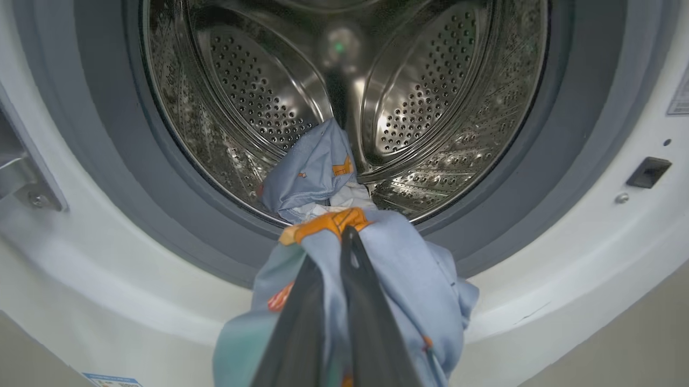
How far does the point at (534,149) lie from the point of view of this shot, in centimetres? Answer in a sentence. From the lens, the point at (534,149) is about 18.6 cm away.
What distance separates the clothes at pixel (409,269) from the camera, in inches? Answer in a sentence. The camera sees the clothes at pixel (409,269) at a depth of 3.8 in.
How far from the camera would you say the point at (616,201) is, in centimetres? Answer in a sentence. The range from the camera to the point at (616,201) is 17.7 cm.
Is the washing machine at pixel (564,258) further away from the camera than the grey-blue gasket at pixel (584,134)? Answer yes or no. Yes
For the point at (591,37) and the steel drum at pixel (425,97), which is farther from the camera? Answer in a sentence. Of the point at (591,37) and the steel drum at pixel (425,97), the one farther from the camera is the steel drum at pixel (425,97).
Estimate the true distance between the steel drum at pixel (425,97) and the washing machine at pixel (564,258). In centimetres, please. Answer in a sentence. The real-world distance between the steel drum at pixel (425,97) and the washing machine at pixel (564,258) is approximately 35.9 cm.
